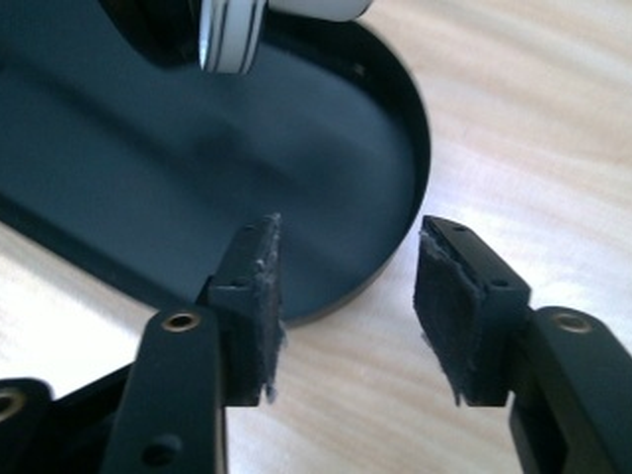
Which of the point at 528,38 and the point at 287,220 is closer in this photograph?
the point at 287,220

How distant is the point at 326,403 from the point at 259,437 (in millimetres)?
30

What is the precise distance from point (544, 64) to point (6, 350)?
0.290 meters

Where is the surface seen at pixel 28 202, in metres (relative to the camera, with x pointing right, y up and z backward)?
(-0.136, 0.016, -0.201)

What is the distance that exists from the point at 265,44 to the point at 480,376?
202 mm

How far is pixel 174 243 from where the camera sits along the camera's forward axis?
0.194m

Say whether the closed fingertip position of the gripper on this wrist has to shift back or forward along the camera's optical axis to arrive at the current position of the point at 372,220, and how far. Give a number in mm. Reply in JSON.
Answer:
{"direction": "forward", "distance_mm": 81}

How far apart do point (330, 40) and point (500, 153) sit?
0.100 metres

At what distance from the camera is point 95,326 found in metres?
0.185

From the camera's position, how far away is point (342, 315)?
18.4cm

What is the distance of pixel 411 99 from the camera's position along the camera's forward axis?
7.37 inches

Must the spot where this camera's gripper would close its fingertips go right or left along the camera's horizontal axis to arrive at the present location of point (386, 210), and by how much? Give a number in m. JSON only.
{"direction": "right", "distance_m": 0.023}

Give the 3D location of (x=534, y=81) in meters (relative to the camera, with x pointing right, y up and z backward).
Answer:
(0.111, 0.079, -0.218)

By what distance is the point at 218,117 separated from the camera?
0.697 ft

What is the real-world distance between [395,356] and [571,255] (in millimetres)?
91

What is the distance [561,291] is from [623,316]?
2.6 cm

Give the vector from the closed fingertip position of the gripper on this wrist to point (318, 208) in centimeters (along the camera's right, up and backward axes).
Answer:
(-0.7, 2.2, -8.4)

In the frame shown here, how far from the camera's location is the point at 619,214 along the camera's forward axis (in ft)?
0.639

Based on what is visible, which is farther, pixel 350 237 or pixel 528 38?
pixel 528 38

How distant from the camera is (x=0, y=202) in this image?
0.202 m

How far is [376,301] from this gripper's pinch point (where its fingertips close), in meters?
0.077

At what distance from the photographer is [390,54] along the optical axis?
0.188 m

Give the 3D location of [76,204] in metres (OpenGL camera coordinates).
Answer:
(-0.113, 0.015, -0.201)

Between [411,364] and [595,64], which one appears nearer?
[411,364]

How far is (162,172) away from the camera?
20.4cm
